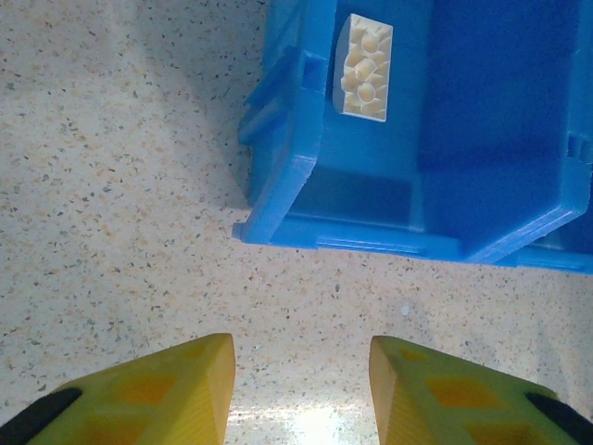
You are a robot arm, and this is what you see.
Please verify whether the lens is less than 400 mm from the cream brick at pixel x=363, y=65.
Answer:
Yes
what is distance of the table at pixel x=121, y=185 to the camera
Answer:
About 208 mm
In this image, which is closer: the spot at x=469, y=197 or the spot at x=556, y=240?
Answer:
The spot at x=469, y=197
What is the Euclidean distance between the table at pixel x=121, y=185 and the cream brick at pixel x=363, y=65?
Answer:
About 168 mm
